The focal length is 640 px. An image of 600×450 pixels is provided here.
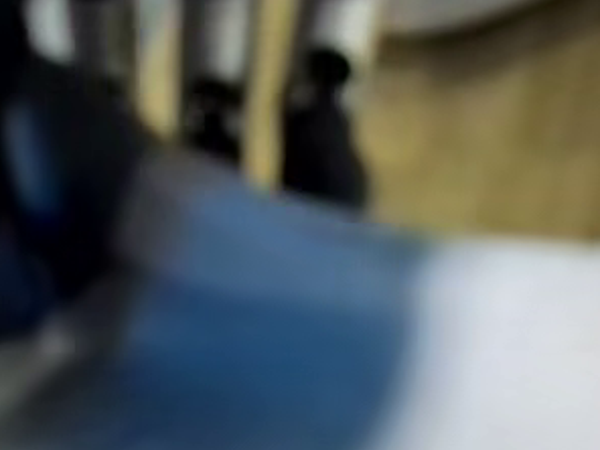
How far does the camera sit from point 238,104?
0.386 feet

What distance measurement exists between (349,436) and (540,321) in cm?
3.0

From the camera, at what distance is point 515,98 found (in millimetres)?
190

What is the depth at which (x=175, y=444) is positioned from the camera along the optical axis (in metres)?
0.086

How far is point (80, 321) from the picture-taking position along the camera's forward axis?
0.343 feet

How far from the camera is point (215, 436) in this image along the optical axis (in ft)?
0.283

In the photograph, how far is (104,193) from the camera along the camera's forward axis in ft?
0.342

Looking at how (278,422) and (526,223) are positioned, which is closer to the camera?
(278,422)

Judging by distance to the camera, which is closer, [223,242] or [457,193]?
[223,242]

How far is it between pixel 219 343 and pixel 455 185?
0.390ft

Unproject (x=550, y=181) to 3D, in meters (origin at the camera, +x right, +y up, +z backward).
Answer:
(0.062, 0.011, -0.180)

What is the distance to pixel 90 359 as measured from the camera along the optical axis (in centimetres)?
10.0

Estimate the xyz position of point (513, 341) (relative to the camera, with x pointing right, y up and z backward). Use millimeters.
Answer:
(27, -15, -90)

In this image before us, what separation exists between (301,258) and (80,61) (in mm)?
51

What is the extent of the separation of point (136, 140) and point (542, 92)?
0.122 meters

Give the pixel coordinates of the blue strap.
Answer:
[246, 313]

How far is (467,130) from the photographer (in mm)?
197
